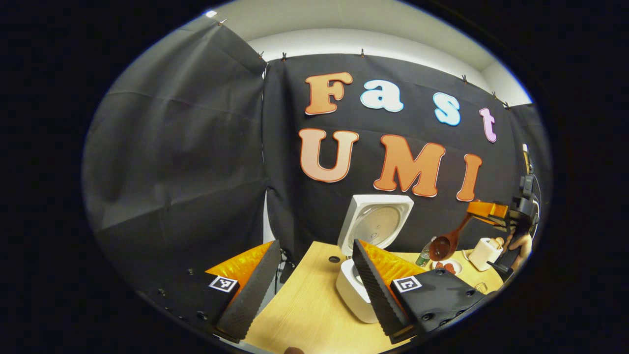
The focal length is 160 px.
I want to know how far pixel (342,115) is from the camera. (Unit: centimeters) Answer: 77.6 centimeters
Compared with pixel (325,125), is pixel (384,222) farther from the camera? (yes/no) Answer: no
Identify whichever of pixel (328,192) and the white rice cooker at (353,291) lies farther from the camera. Answer: pixel (328,192)
Is pixel (384,184) nearer to the point the photo was taken from than pixel (217,145)? (yes/no) Answer: no
the depth at pixel (386,271)? (Unit: centimeters) Answer: 8.3 centimeters
Estimate the true distance between pixel (386,271) and the white rice cooker at (353,291). (Unit: centimeters) Answer: 38.7 centimeters
Pixel (384,184) is how far from pixel (325,125)? (Unit: centimeters) Answer: 48.1 centimeters
